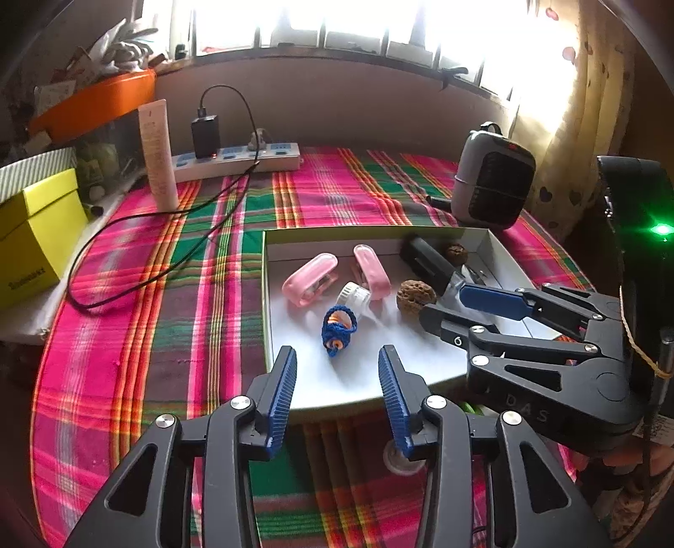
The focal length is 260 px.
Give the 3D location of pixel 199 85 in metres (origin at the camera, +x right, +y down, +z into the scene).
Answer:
(-0.288, -0.419, 0.361)

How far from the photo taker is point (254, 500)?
10.5cm

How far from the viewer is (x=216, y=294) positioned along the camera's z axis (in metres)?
0.201

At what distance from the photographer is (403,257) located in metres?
0.242

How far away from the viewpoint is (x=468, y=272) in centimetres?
21.4

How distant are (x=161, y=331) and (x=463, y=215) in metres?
0.363

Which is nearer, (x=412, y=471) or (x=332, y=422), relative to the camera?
(x=412, y=471)

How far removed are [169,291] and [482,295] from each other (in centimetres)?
25.3

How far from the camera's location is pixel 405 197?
353mm

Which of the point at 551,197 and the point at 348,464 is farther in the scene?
the point at 551,197

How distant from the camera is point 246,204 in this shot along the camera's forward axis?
29.6 centimetres

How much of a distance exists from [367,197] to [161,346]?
29.6 centimetres

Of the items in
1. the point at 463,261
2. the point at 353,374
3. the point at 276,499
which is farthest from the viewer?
the point at 463,261

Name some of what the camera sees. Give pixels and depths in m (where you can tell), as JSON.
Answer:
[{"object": "patterned curtain", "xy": [590, 126]}, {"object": "plaid cloth", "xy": [139, 295], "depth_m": 0.186}, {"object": "bright window", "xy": [337, 25]}, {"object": "knitted charm", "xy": [338, 326], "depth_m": 0.167}]

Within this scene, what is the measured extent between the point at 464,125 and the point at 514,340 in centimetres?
67.6

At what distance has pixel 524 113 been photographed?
45.5 cm

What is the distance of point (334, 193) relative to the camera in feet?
1.094

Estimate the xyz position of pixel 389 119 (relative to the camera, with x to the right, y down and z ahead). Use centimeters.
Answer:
(12.3, -38.9, 50.6)
